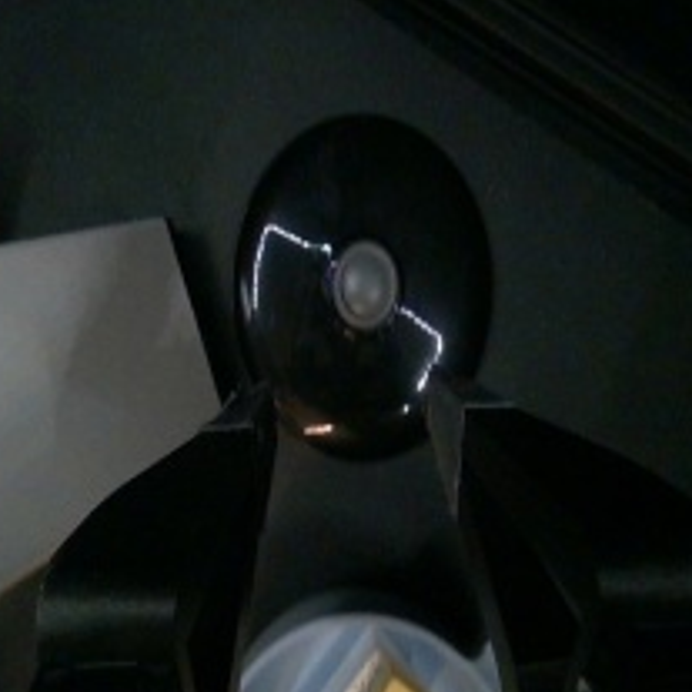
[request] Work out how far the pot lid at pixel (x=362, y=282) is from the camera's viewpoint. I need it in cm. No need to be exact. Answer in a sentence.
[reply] The pot lid at pixel (x=362, y=282) lies at roughly 24 cm from the camera.
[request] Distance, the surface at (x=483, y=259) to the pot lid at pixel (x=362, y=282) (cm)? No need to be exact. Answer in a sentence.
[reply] The distance of the surface at (x=483, y=259) from the pot lid at pixel (x=362, y=282) is about 6 cm.
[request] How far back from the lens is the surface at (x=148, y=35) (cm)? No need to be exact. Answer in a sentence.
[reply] Relative to the camera, the surface at (x=148, y=35) sits at a depth of 26 cm.
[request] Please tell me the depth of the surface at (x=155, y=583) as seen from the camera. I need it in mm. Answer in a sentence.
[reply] The surface at (x=155, y=583) has a depth from the camera of 70 mm.
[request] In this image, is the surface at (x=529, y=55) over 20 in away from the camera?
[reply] No
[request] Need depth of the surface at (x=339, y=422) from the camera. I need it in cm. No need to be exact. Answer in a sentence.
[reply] From the lens, the surface at (x=339, y=422) is about 25 cm away.
